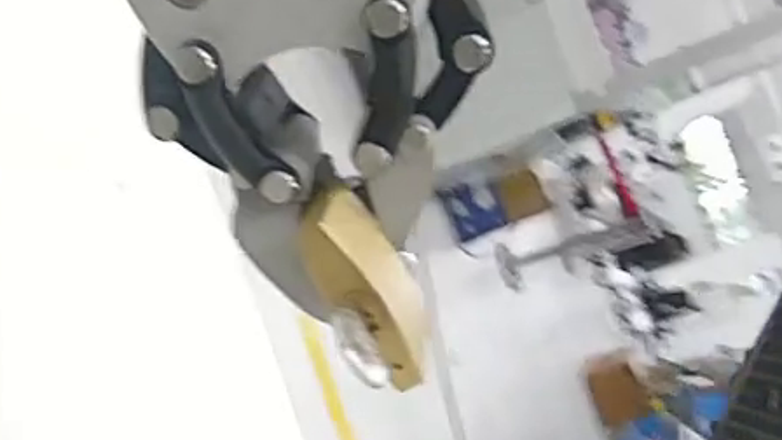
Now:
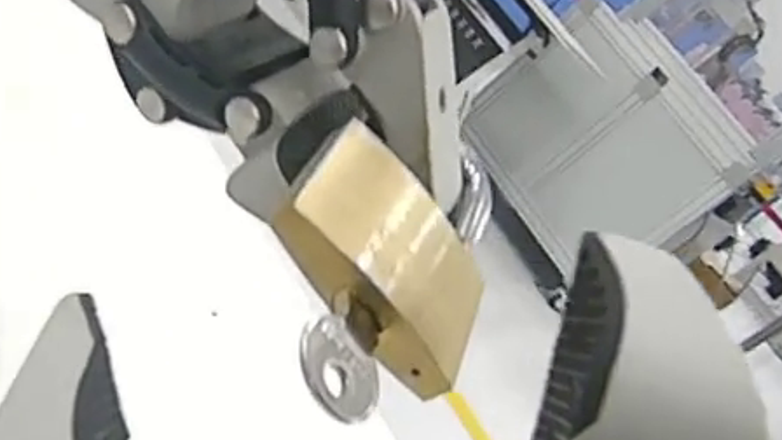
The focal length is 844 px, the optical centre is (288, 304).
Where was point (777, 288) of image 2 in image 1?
[582, 205]
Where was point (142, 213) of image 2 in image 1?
[68, 64]
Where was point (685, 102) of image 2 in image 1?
[564, 17]
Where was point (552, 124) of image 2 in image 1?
hidden
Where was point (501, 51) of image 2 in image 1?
out of view
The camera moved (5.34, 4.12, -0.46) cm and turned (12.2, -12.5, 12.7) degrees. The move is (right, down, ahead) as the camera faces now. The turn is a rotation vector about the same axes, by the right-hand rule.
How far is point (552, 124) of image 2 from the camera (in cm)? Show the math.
Same point in image 1: hidden, so can't triangulate
Estimated depth ≈ 315.4 cm
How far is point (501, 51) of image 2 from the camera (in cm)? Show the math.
Same point in image 1: out of view, so can't triangulate
Estimated depth ≈ 293.9 cm
